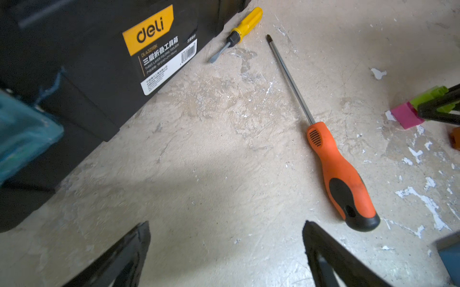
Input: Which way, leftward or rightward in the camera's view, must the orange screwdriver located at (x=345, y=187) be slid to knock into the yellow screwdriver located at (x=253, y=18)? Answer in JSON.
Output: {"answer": "leftward"}
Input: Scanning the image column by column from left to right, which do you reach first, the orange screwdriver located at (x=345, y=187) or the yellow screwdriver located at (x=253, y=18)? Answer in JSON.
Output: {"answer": "the yellow screwdriver"}
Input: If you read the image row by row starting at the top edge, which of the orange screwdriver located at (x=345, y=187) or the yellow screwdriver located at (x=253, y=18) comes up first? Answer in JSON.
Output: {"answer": "the yellow screwdriver"}
